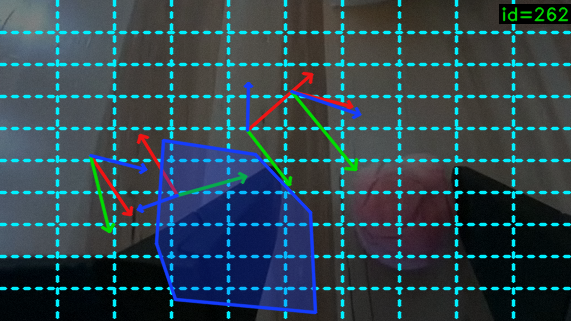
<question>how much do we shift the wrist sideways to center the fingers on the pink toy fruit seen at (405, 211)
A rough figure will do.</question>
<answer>6 mm to the right</answer>
